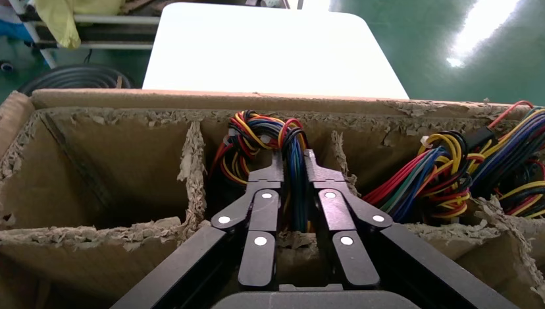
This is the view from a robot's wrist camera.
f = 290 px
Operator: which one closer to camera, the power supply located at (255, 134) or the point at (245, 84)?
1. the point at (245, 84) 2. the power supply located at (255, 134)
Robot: 2
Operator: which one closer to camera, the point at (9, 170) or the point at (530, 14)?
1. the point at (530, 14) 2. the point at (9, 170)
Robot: 2
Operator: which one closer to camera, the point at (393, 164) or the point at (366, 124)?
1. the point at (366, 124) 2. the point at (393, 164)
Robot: 1
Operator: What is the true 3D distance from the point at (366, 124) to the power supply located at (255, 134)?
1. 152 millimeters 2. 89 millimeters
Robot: 2
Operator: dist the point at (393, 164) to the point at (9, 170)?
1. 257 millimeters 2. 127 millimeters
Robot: 1
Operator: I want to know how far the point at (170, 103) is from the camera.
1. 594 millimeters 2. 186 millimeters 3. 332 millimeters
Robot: 2
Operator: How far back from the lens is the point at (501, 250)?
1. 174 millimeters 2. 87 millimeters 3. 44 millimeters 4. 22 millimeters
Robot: 1
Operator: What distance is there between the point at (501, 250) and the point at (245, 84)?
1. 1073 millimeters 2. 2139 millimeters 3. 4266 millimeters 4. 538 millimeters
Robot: 4
